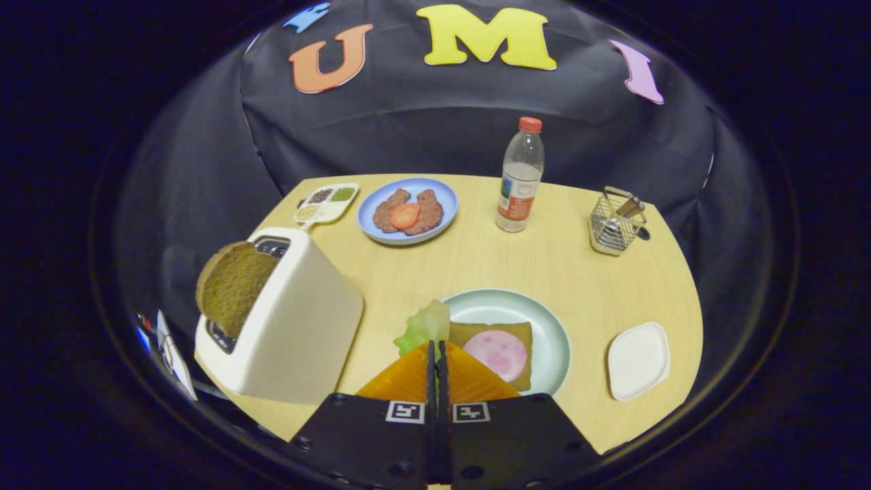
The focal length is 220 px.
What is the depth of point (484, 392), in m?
0.076
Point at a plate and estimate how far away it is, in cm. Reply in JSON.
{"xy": [416, 184], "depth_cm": 49.6}
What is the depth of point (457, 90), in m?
0.449
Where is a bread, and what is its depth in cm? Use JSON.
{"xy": [464, 331], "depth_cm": 25.0}
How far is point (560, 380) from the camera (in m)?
0.185
